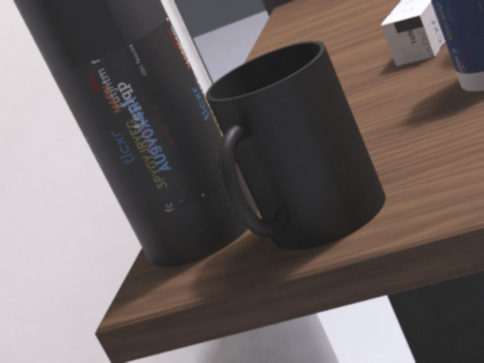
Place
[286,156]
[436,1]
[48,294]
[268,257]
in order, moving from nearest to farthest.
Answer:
1. [286,156]
2. [268,257]
3. [436,1]
4. [48,294]

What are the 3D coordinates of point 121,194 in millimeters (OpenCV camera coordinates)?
(-83, 9, 645)

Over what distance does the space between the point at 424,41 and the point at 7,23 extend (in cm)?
39.2

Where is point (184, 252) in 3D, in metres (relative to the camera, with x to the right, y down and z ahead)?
(-0.040, 0.049, 0.646)

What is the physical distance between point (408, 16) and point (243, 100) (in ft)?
1.025

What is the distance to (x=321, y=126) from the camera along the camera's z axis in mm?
565

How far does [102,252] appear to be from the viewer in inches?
36.76

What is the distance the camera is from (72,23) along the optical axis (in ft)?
1.922

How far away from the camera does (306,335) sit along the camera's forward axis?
56.69 inches

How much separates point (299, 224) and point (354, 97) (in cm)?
25.8

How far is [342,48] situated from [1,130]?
0.359m

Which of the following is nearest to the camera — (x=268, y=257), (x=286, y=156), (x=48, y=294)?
(x=286, y=156)

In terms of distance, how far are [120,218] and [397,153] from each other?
15.91 inches

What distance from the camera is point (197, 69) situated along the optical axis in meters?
1.336

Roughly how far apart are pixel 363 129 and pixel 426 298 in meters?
0.765

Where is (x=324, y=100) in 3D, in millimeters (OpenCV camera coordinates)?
(50, -49, 565)

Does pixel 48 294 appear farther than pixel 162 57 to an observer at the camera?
Yes

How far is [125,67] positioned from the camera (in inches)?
23.53

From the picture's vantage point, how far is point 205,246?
0.644 m

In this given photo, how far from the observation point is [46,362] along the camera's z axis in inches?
31.18

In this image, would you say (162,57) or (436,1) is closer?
(162,57)

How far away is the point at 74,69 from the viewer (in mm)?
601

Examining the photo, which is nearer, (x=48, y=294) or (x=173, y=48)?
(x=173, y=48)
